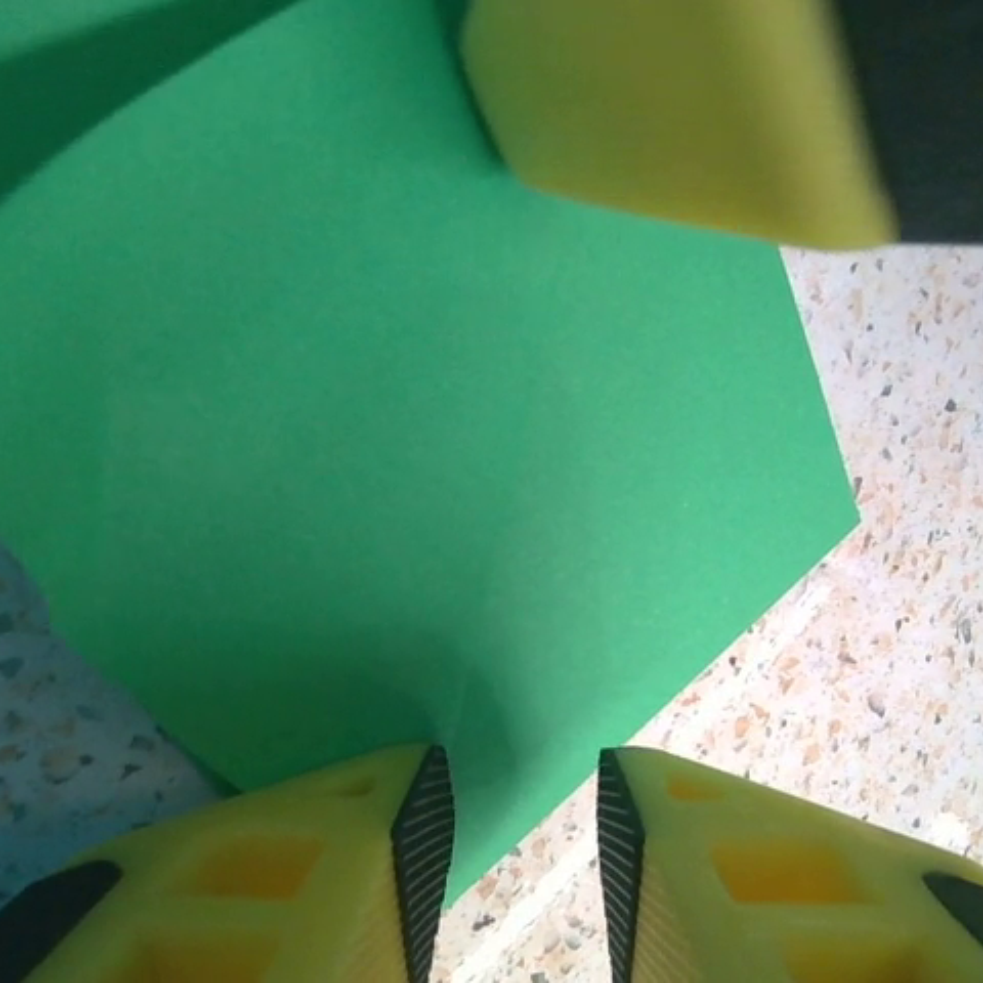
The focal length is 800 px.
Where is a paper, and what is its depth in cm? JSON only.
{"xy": [369, 445], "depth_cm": 8.3}
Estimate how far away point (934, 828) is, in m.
0.152
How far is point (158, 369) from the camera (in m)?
0.071
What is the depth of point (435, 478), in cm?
8.8
